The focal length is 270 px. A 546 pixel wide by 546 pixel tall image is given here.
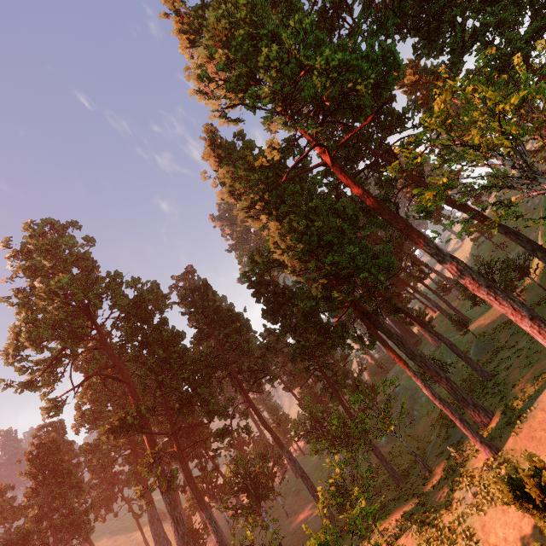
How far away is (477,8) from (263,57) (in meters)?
18.7

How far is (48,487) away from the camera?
110 ft

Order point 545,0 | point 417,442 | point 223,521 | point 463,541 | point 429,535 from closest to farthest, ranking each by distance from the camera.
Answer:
1. point 463,541
2. point 429,535
3. point 545,0
4. point 417,442
5. point 223,521

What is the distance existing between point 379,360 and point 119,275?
49.9m

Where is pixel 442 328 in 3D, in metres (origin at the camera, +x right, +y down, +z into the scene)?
(30.07, 9.92, 48.47)

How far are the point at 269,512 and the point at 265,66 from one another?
5057cm

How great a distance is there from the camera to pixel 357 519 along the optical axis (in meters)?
11.8

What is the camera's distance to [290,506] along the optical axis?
3541 cm

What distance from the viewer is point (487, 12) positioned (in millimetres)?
22594

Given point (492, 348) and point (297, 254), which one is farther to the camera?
point (492, 348)

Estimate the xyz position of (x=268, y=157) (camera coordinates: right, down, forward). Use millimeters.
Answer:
(-408, -10043, 23719)

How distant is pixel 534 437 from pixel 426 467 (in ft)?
31.5

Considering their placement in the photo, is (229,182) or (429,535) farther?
(229,182)

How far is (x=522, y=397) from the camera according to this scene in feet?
55.5

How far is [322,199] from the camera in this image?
76.6 ft

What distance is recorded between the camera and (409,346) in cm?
2086

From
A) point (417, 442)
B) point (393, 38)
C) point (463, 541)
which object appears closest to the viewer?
point (463, 541)

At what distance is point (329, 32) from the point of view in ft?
85.6

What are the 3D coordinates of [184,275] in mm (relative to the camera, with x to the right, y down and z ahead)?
(-18729, 452, 57906)

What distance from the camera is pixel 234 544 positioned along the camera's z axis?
115 feet

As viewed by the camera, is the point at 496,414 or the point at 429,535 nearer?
the point at 429,535

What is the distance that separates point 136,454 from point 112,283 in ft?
88.5

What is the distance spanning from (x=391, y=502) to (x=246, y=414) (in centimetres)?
1445
